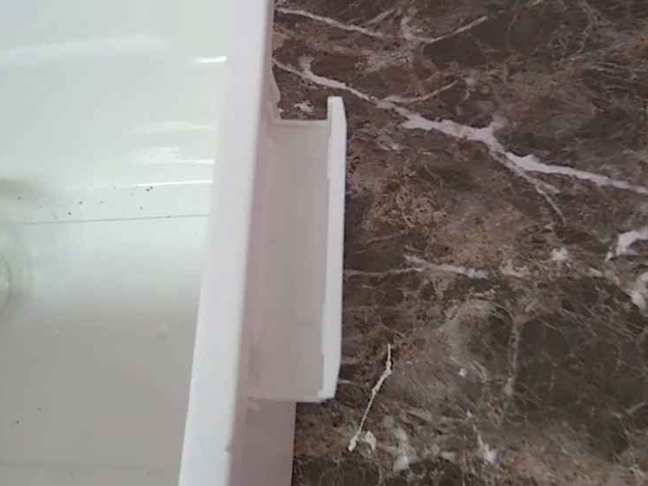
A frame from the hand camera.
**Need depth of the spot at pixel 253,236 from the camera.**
17 cm

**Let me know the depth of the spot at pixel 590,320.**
31 cm

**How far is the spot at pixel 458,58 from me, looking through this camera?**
37 cm

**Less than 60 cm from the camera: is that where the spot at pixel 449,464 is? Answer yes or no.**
yes

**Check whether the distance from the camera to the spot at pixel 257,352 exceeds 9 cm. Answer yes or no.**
yes

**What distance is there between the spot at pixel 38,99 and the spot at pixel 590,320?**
31 cm

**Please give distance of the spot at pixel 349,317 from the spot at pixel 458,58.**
17 cm

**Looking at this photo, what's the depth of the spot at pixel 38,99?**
31 cm

